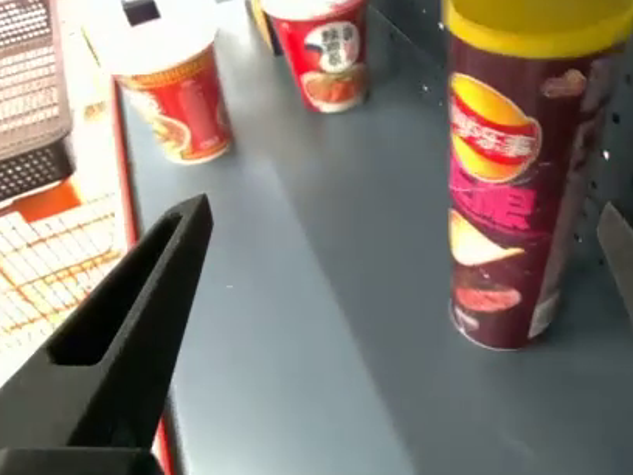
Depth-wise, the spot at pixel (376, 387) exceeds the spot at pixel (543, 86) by 141 mm.
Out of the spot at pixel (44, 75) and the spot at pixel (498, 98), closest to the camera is the spot at pixel (498, 98).
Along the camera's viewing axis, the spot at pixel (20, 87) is 868 mm out.
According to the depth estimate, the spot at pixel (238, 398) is 331 mm from the camera.
